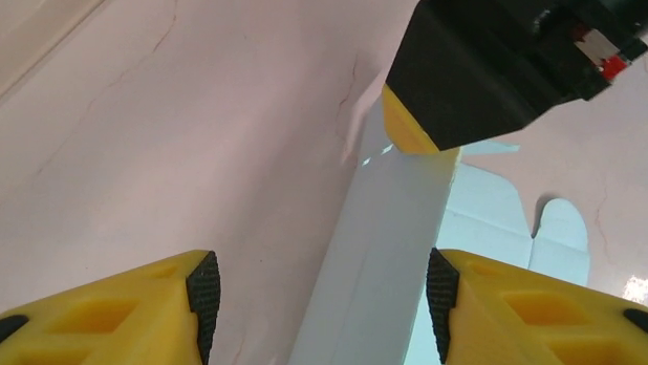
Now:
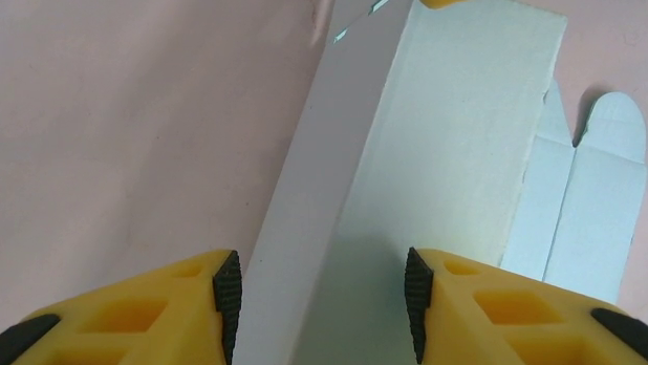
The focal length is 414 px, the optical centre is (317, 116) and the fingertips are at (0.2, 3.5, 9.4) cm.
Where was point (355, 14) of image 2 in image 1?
[374, 150]
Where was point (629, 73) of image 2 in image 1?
[570, 185]
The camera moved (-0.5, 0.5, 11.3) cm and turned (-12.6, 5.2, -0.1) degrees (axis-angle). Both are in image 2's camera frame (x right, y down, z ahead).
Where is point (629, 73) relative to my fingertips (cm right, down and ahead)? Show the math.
In image 1: (570, 185)
Lens distortion: small
Without the rotation = (570, 185) rotated by (12.6, -5.2, 0.1) degrees = (518, 93)
Parallax in x = 518 − 629 = -111 px
Pixels from centre = 518 − 317 = 201 px
Depth = (focal length × move right − pixels from centre × move ahead) / parallax = (414 × (-0.5) − 201 × 11.3) / (-111) = (-207 − 2271.3) / (-111) = -2478.3 / (-111) = 22.3 cm
Right of the camera ≈ 17.1 cm
Down from the camera ≈ -2.3 cm
From the fingertips = (right, down, depth) − fingertips = (17.1, -2.3, 22.3) − (0.2, 3.5, 9.4) = (16.9, -5.8, 12.9) cm
Between the fingers? no
